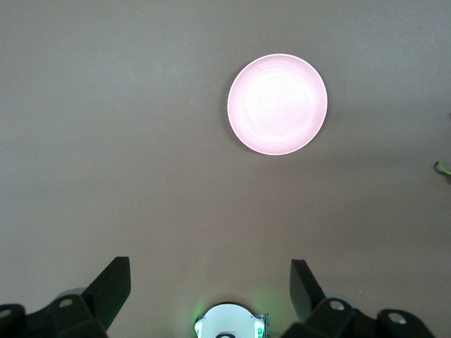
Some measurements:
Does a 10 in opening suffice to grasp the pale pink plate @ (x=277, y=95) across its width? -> yep
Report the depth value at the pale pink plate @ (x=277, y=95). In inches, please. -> ~21.7 in
